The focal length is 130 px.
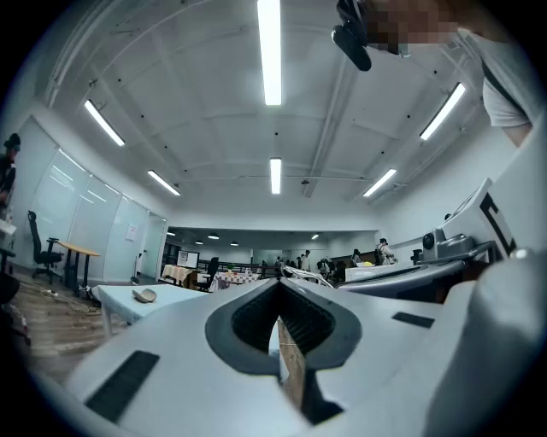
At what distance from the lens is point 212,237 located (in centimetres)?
527.1

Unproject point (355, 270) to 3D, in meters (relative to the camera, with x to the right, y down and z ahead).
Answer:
(0.803, 0.540, 1.099)

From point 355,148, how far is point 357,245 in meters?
4.391

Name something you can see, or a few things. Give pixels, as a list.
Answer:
- glasses (299, 274)

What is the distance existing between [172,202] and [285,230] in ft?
14.654

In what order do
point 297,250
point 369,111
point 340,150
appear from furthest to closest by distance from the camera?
1. point 297,250
2. point 340,150
3. point 369,111

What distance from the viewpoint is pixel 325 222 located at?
4094 mm

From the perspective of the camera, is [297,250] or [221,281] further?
[297,250]

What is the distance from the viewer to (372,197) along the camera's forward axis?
4.018 m

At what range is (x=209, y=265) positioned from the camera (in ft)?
10.402

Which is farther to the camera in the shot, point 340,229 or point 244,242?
point 244,242

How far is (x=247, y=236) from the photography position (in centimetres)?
540.6

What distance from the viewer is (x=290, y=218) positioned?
13.646 ft

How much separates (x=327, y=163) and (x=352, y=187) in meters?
1.545

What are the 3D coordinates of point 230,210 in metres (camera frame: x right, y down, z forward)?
(-1.524, -0.216, 4.286)

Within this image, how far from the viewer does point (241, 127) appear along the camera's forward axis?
233.0cm

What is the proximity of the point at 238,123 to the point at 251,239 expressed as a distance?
4273 millimetres

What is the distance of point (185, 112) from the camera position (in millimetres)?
1843
